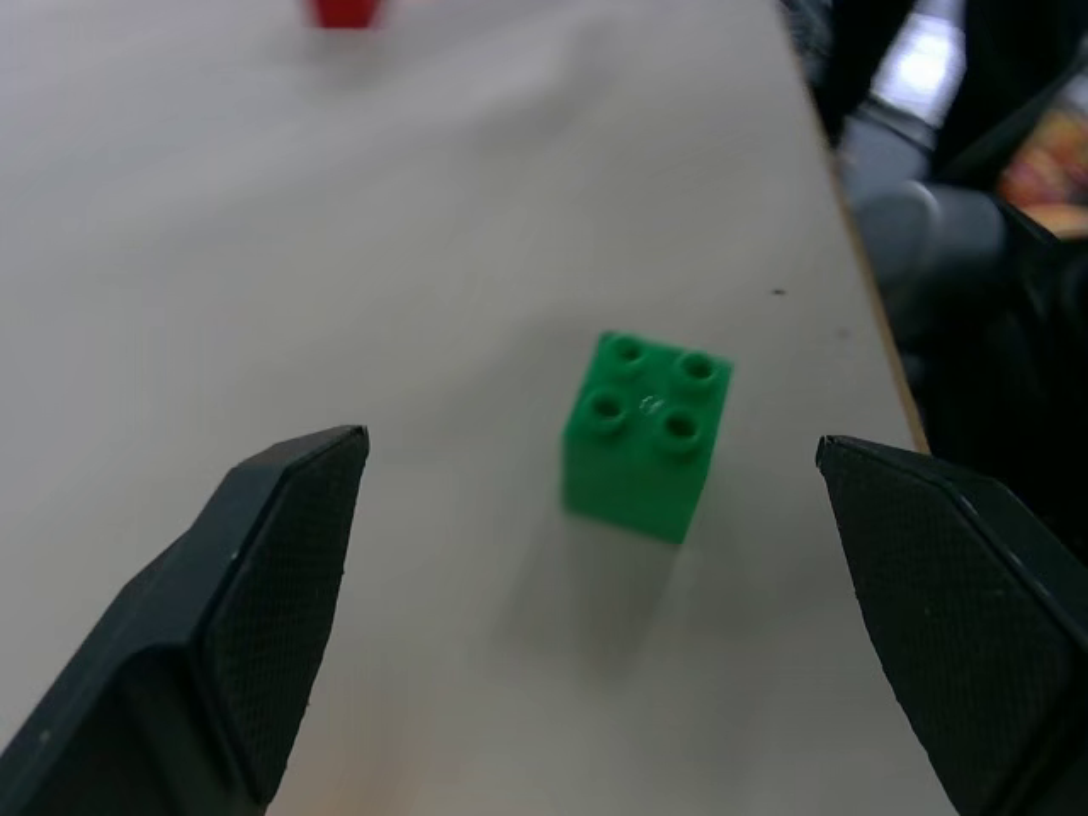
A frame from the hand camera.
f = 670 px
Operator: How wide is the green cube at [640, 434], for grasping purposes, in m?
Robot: 0.030 metres
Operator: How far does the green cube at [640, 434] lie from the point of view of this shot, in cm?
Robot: 13.8 centimetres
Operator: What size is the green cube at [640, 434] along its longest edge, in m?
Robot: 0.043 metres
